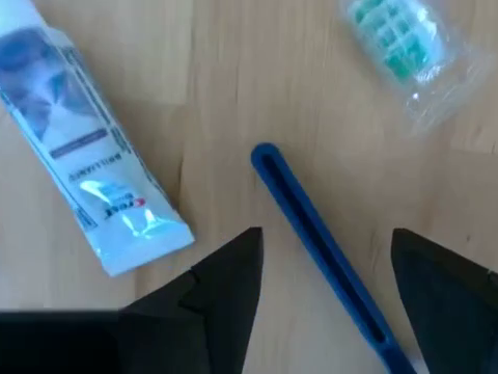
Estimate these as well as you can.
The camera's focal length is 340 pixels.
A pointer held at the slim blue handle should indicate the white tube. Which way in the image does it aim horizontally, left or right? Left
If x increases rightward in the image, is the image x of the white tube minus the image x of the slim blue handle positive or negative? Negative
If you cropped rows off the bottom of the photo one at a time, which of the slim blue handle or the white tube would disappear first? The slim blue handle
